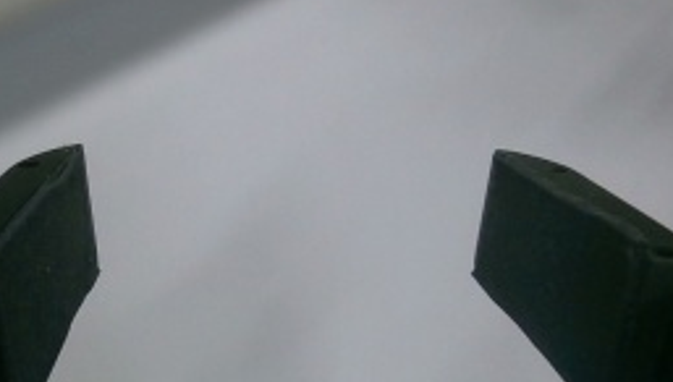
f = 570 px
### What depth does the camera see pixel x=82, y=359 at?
I'd estimate 6 in.

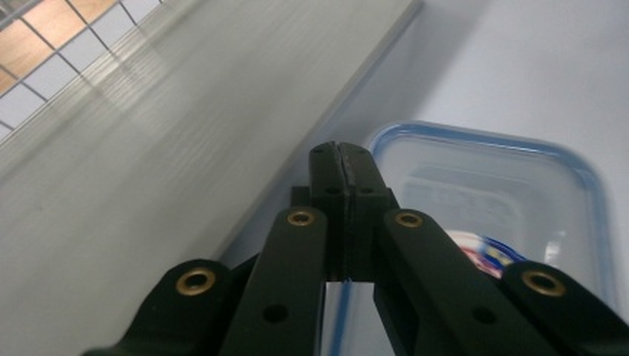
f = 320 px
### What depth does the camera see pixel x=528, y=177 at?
I'd estimate 7 in.

